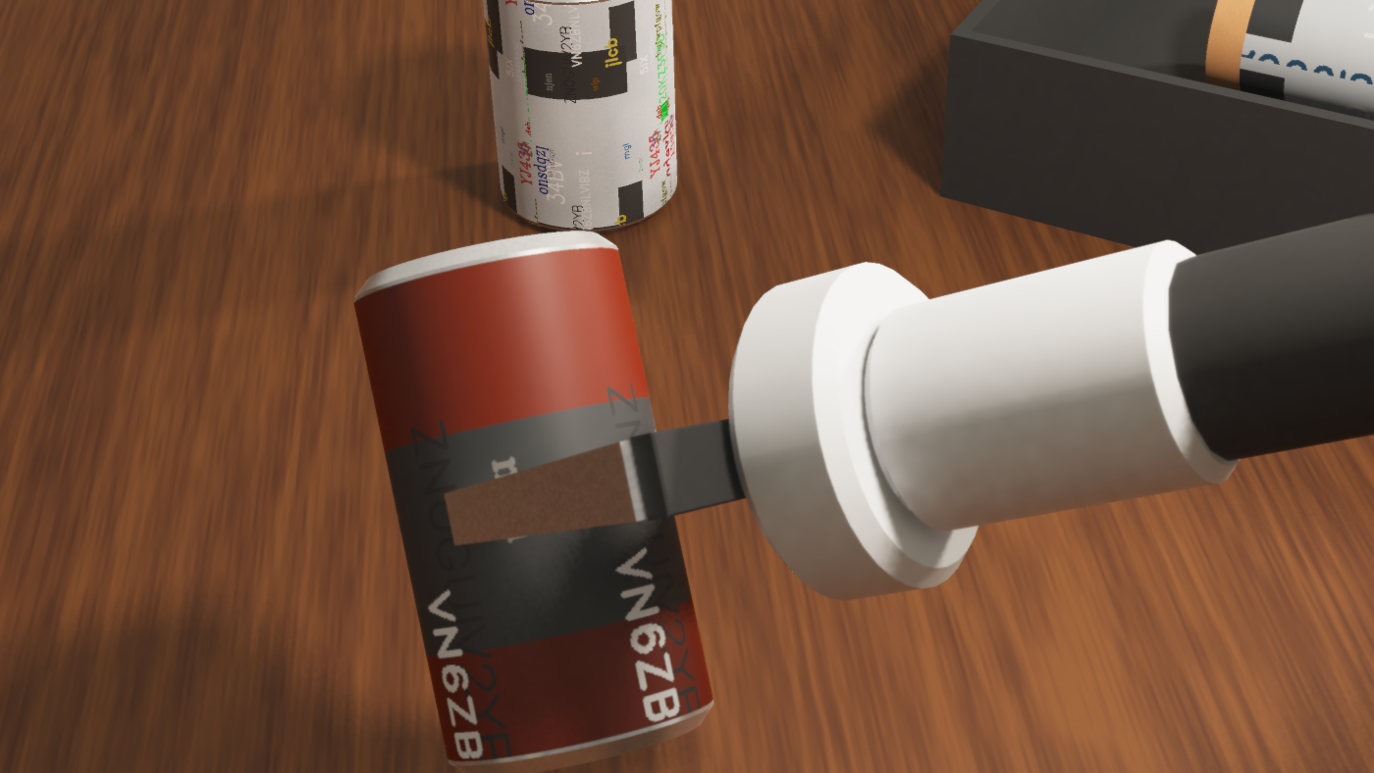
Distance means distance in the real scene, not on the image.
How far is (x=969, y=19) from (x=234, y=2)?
1.287 ft

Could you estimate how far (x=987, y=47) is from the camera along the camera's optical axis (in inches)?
30.50

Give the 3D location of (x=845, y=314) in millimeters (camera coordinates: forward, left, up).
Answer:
(410, -33, 15)

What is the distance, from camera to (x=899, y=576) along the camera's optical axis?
1.355 ft

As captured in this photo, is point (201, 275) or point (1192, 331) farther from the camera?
point (201, 275)

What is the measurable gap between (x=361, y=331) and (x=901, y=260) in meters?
0.354

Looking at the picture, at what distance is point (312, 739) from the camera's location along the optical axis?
0.592 metres

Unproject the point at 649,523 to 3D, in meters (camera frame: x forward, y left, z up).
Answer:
(0.465, 0.009, -0.032)

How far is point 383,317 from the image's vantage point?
464mm

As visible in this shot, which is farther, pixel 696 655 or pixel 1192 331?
pixel 696 655

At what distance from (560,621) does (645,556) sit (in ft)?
0.086

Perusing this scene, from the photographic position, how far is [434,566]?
0.461 m

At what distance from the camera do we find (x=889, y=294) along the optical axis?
0.428 meters

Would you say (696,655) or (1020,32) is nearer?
(696,655)

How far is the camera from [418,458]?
461 millimetres

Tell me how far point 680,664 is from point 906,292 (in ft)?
0.340

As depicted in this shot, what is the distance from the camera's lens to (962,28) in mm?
783
